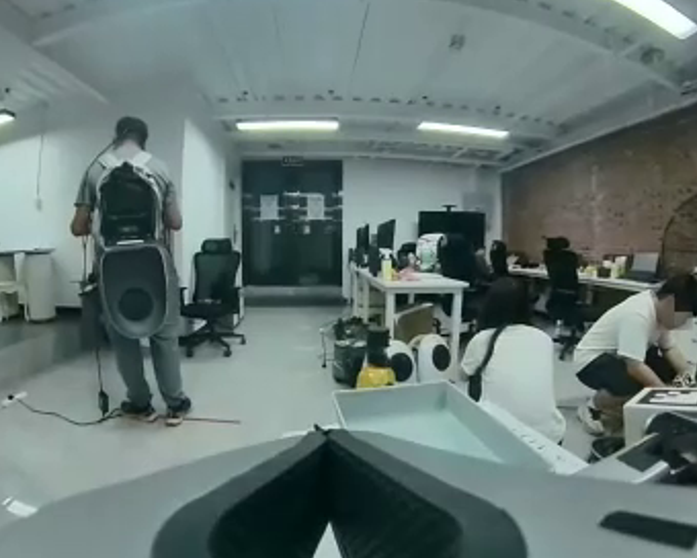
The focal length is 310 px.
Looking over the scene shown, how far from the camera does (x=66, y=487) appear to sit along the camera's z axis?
0.876 meters

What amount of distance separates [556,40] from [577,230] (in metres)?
2.470

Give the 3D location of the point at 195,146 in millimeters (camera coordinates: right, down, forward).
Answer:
(-1608, -1418, 2911)

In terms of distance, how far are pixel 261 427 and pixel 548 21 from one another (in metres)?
3.322

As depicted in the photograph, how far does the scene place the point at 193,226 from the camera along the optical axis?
297.8 centimetres

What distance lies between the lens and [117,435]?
129.4cm

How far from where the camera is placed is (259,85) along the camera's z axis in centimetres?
297.5

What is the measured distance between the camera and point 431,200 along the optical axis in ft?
14.896

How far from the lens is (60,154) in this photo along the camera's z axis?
240.9 cm

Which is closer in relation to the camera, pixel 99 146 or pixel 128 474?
pixel 128 474

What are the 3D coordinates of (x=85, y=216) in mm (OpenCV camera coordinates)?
(-1293, -309, 1209)

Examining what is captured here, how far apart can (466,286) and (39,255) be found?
384.5cm

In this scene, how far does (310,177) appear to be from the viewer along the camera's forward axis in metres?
4.341

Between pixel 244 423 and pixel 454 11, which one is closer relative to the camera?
pixel 244 423

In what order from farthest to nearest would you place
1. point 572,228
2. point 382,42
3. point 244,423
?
point 572,228
point 382,42
point 244,423

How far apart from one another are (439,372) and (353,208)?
295.1cm

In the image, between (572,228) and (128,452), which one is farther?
(572,228)

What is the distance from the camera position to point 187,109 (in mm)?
2655

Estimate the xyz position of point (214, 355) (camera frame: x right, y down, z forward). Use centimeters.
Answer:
(-118.6, 69.4, 256.6)

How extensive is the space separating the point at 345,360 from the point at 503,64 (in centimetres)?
308.1

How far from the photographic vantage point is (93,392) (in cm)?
165.0

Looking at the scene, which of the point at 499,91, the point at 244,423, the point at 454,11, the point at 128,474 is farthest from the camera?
the point at 499,91

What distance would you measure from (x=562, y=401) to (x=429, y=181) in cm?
351.8
